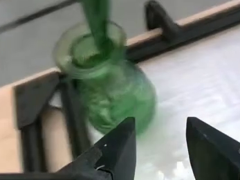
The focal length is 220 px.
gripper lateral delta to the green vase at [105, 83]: left by 3.7 cm
